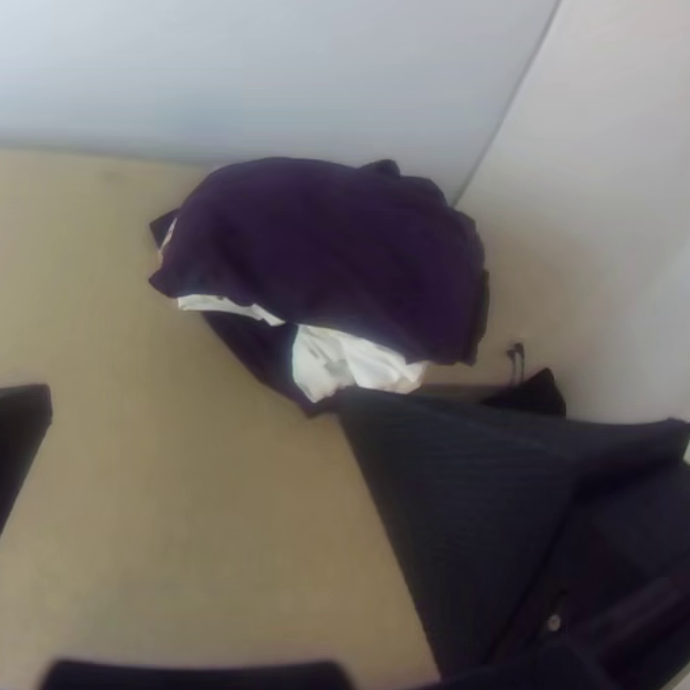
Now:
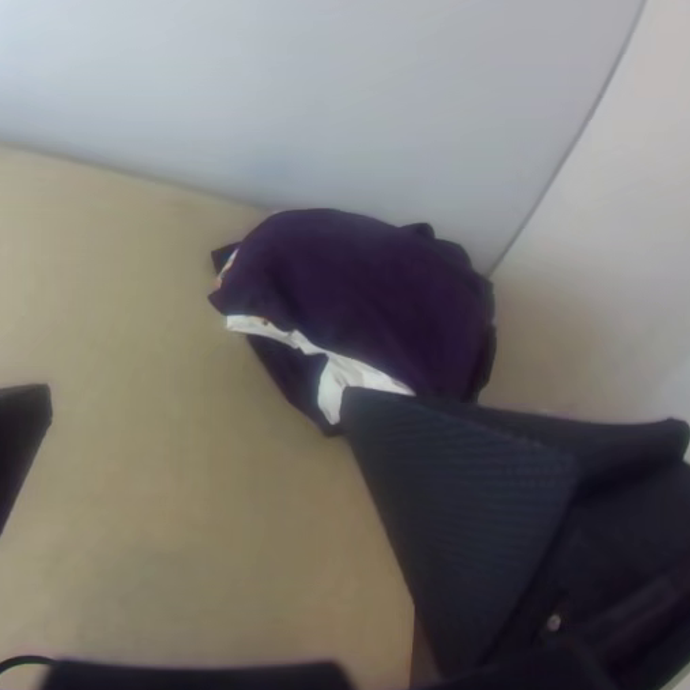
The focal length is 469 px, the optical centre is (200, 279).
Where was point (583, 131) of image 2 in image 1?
[541, 47]
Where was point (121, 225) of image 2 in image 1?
[49, 208]
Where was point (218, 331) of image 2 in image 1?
[171, 311]
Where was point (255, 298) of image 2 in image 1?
[204, 274]
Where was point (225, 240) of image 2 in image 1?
[163, 208]
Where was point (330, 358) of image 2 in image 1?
[300, 327]
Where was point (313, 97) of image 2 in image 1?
[244, 37]
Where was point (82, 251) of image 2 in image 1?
[8, 244]
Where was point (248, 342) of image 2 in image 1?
[205, 319]
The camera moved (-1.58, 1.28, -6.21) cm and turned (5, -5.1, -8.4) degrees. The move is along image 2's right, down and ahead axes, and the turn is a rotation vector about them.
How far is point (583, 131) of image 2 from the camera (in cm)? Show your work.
In image 1: (541, 47)
Lens distortion: too large to triangulate
Depth ≈ 56.8 cm
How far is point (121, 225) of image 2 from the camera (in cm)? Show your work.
In image 1: (49, 208)
Lens distortion: too large to triangulate
Depth ≈ 59.9 cm
